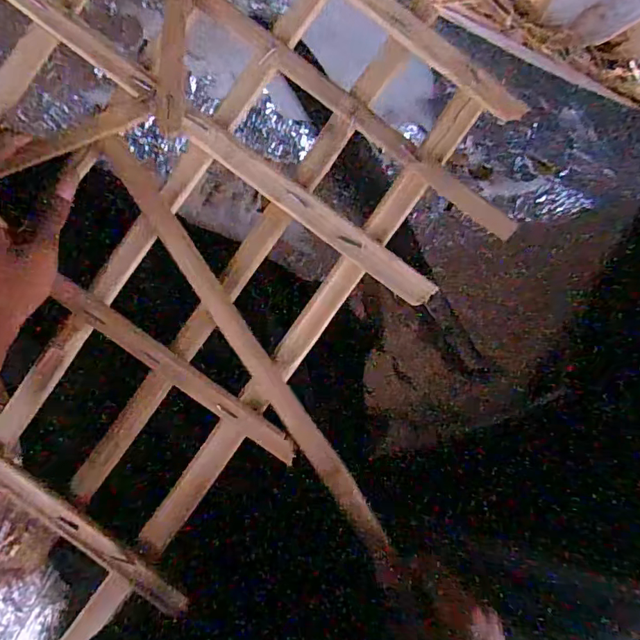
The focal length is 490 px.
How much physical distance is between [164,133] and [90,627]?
0.36 m

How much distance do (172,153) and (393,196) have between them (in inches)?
6.25

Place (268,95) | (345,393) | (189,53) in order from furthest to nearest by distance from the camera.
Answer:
(345,393) → (268,95) → (189,53)

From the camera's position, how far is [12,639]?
462mm

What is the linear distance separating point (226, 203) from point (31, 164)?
0.620 ft

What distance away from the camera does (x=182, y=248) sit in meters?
0.35

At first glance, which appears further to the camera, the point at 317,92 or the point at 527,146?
the point at 527,146

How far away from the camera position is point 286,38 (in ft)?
1.17

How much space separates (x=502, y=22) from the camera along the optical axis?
0.97 metres

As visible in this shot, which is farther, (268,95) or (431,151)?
(268,95)

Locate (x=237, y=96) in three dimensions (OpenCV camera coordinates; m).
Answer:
(-0.059, -0.158, 0.352)

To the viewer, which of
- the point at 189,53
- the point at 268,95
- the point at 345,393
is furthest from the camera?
the point at 345,393

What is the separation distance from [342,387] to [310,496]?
0.14m

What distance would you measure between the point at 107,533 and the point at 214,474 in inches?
3.50

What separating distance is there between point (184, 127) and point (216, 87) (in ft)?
0.12

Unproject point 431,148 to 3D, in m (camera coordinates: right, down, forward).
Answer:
(0.079, -0.121, 0.354)

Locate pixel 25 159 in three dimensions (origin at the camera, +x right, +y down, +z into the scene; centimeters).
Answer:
(-19.9, -10.8, 33.3)

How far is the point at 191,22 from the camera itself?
0.34 metres

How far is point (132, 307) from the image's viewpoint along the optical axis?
1.364 ft

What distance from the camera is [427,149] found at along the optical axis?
1.161ft

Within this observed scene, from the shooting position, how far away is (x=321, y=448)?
13.88 inches

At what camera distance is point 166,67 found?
0.34 metres
